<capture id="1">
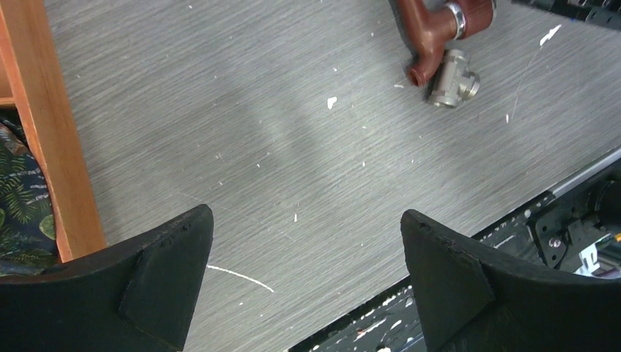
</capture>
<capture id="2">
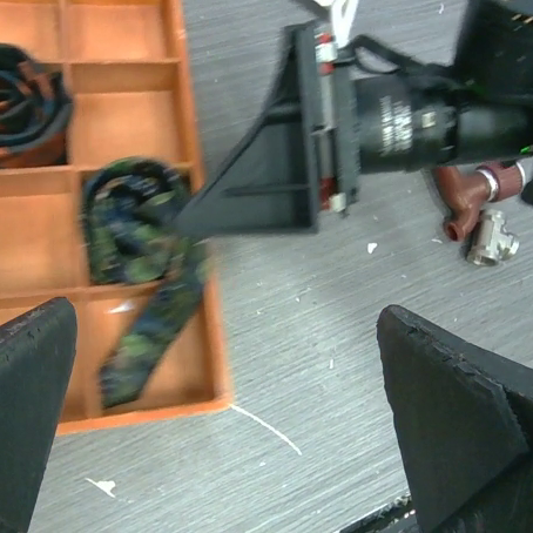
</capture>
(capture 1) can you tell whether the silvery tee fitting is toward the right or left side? right
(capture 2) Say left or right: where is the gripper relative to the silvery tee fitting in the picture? left
